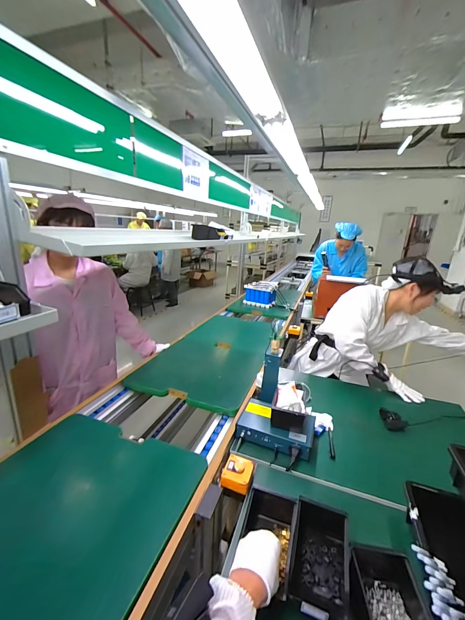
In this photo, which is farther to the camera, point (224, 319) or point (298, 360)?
point (224, 319)

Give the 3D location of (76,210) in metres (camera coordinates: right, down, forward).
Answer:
(-0.568, -0.363, 1.003)

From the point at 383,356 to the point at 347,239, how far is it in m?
1.146

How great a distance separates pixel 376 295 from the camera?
1.209 meters

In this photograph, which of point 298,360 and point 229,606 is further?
point 298,360

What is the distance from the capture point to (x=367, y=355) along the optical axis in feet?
3.840

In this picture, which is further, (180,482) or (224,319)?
(224,319)

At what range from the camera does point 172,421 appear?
135.6 cm

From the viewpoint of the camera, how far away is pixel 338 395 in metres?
1.145

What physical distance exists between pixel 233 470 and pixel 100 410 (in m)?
0.496

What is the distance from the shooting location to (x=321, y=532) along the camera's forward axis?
605 millimetres

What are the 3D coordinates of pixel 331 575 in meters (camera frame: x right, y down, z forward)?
(0.192, 0.516, 0.537)

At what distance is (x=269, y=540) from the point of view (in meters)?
0.495

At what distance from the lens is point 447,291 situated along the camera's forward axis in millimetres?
1186

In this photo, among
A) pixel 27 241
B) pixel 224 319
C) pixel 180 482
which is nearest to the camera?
pixel 27 241

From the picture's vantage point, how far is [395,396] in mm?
1138

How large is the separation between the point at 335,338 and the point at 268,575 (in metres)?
0.950

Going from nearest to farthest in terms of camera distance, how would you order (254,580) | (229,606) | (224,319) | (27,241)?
(229,606)
(254,580)
(27,241)
(224,319)

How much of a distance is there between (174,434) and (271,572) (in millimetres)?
989

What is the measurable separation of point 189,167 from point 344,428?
1342 millimetres

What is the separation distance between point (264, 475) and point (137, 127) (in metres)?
1.260

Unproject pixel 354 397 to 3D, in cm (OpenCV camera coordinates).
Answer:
(49.9, 36.0, 113.2)

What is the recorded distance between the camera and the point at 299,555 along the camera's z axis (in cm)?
56.1
